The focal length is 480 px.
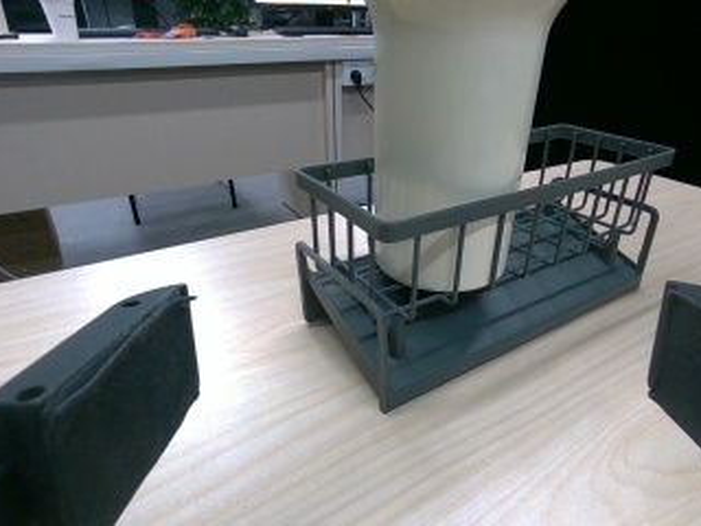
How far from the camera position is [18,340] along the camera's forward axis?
31.5 cm

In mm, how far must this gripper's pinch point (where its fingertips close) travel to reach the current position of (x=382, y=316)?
111

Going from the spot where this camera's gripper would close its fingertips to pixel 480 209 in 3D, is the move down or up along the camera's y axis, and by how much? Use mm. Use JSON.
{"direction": "up", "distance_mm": 33}

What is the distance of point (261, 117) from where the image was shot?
1520mm

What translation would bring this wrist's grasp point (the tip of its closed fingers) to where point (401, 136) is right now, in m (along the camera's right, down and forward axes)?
(0.007, -0.067, 0.113)

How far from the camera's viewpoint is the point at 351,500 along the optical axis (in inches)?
7.99

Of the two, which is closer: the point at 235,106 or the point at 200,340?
the point at 200,340

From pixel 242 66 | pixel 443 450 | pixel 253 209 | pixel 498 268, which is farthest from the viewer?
pixel 253 209

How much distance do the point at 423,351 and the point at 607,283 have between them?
159mm

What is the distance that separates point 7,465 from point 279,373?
0.224 meters

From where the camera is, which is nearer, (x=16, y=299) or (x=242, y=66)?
(x=16, y=299)

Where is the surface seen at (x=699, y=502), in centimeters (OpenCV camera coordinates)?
(15.1, 10.4, 19.3)

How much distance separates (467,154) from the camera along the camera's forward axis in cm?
21.8

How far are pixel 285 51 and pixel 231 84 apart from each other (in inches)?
7.45

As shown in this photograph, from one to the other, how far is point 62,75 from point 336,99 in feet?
2.511

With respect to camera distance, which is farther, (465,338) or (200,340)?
(200,340)

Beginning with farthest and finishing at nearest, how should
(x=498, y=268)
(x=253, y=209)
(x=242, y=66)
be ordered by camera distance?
(x=253, y=209)
(x=242, y=66)
(x=498, y=268)

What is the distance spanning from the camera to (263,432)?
238mm

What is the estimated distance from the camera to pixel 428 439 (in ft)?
0.757

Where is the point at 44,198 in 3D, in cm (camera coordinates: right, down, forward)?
(-83.5, -17.7, 136.1)

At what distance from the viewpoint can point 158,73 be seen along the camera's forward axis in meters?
1.338

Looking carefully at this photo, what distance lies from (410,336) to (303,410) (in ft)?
0.232

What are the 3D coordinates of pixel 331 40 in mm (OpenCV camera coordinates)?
(-57, -704, 1511)

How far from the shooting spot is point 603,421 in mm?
236

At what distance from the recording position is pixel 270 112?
5.002ft

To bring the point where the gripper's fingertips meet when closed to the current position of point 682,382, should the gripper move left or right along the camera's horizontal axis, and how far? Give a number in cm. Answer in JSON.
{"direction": "right", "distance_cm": 4.3}

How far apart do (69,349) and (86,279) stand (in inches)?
14.13
